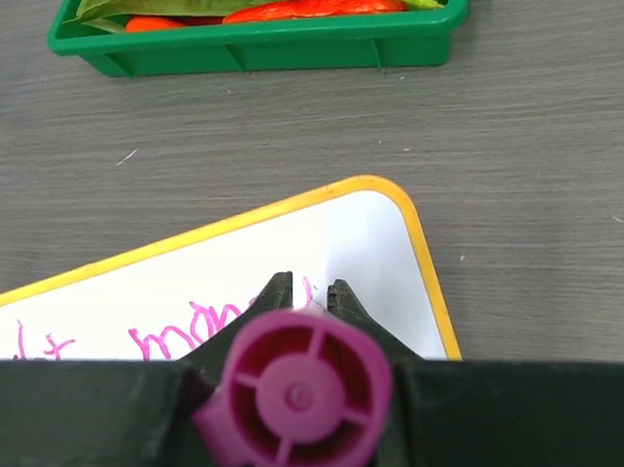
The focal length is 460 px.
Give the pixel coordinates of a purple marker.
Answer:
(299,393)

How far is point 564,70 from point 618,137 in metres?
0.062

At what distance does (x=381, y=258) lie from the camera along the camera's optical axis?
7.20 inches

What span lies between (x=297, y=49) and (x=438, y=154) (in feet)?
0.447

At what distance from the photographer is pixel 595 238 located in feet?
0.905

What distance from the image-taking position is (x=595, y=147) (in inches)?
11.55

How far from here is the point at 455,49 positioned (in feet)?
1.148

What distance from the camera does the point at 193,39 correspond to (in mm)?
357

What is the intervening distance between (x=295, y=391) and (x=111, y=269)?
0.186m

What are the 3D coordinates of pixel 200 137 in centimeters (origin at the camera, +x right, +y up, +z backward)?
(-9.7, 8.4, -40.2)

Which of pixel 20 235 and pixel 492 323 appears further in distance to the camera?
pixel 20 235

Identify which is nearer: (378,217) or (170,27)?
(378,217)

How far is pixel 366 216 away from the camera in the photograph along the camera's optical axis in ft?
0.601

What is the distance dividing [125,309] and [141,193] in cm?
21.5

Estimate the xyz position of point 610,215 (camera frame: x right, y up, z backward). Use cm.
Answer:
(18.3, 1.1, -27.8)

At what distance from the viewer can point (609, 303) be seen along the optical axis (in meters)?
0.262

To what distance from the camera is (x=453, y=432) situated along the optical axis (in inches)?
1.22

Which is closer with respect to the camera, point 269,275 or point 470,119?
point 269,275
